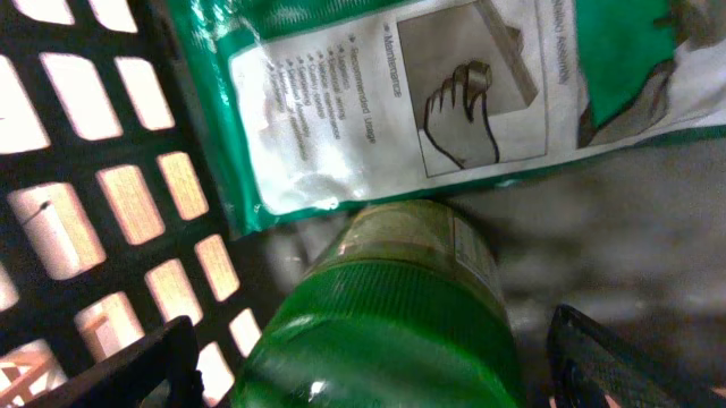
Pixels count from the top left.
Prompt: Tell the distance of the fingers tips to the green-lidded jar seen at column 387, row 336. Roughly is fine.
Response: Roughly 1in.

